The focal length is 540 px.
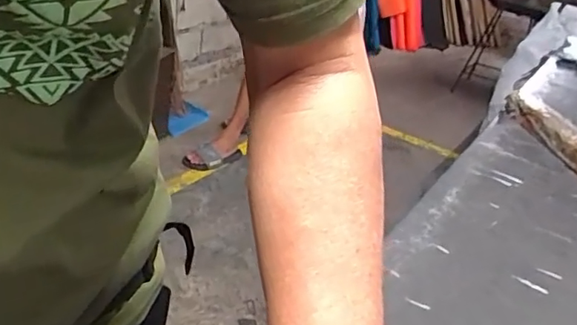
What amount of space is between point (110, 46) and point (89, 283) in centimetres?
14.4

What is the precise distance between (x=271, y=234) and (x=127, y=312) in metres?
0.20

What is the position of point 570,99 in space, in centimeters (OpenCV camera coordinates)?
(52.2, -12.1, 105.8)

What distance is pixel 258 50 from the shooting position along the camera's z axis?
0.31 metres

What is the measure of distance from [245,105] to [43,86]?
6.902 ft

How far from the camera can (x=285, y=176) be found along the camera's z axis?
0.967 feet

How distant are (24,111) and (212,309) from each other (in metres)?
1.44

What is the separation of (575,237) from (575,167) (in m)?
0.16

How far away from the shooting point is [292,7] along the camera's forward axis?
279 mm

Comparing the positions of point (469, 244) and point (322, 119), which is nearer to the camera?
point (322, 119)

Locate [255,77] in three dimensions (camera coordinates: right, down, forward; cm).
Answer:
(-2.1, -5.3, 33.0)

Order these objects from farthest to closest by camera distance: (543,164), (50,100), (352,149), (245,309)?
(245,309) > (543,164) > (352,149) > (50,100)

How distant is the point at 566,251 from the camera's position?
54.7 cm

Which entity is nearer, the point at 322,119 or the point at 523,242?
the point at 322,119

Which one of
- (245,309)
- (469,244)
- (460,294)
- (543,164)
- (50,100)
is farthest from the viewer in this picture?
(245,309)

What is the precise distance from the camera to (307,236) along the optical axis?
284mm

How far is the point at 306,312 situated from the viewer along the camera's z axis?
10.69 inches

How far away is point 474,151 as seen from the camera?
0.71 m

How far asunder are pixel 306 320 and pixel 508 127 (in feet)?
2.08

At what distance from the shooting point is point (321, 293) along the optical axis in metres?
0.28

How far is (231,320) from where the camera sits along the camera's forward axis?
1.58 m

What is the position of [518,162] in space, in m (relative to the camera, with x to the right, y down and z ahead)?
(0.290, -0.002, 0.722)

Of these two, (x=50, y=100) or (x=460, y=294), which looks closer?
(x=50, y=100)
